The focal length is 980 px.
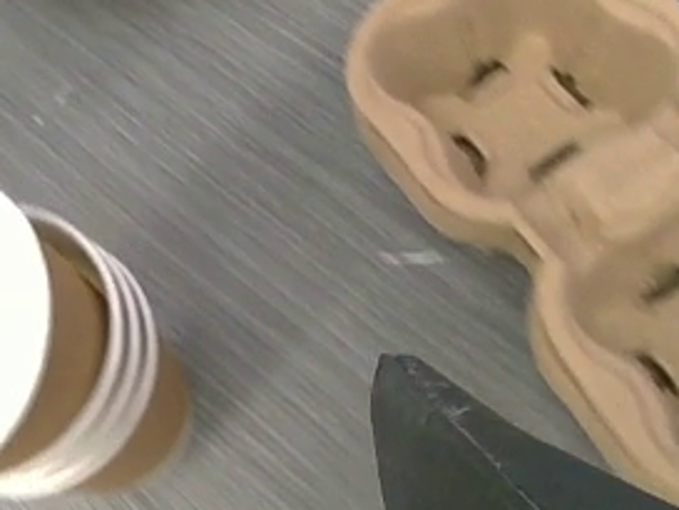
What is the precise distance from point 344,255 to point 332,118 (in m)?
0.06

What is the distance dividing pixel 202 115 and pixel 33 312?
218mm

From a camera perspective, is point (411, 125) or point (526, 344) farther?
point (526, 344)

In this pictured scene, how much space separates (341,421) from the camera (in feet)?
1.25

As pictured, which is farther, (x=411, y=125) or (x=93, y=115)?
(x=93, y=115)

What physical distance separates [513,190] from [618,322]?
5.9 cm

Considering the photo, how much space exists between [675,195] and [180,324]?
0.20 meters

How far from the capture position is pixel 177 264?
1.358 ft

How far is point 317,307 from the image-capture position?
0.40 m

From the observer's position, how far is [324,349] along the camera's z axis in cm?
39.1

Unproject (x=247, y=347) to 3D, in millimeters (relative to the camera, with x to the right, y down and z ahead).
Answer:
(-38, 38, 396)

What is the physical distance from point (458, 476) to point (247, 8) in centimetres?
37.8

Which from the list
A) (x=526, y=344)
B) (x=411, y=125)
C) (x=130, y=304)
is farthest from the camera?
(x=526, y=344)

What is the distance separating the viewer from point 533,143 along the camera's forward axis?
1.221 ft

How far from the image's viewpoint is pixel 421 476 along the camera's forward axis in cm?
12.3

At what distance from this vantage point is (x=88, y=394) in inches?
10.45

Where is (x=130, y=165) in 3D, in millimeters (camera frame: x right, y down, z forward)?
(-95, -41, 435)

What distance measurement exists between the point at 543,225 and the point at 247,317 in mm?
134

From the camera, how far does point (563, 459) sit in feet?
0.34

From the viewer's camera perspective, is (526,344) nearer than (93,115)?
Yes

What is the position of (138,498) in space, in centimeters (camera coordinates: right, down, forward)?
(-8.0, 9.7, 38.0)

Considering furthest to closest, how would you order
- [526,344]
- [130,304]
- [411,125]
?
[526,344] → [411,125] → [130,304]

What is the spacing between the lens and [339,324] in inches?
15.53
